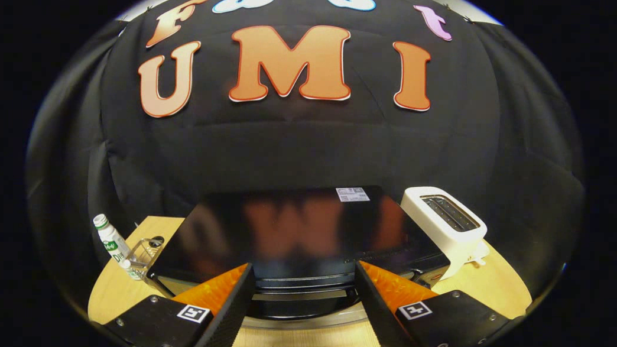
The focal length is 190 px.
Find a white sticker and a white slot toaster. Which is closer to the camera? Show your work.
White sticker: at (353, 193), depth ≈ 29.3 cm
White slot toaster: at (444, 221), depth ≈ 25.6 cm
Comparison: 25.6 < 29.3
Answer: white slot toaster
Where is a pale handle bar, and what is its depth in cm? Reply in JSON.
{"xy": [302, 293], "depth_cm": 13.3}
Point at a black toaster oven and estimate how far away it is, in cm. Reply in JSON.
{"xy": [296, 234], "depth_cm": 20.3}
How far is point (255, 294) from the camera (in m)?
0.132
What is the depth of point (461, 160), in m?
0.587
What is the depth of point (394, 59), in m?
0.424
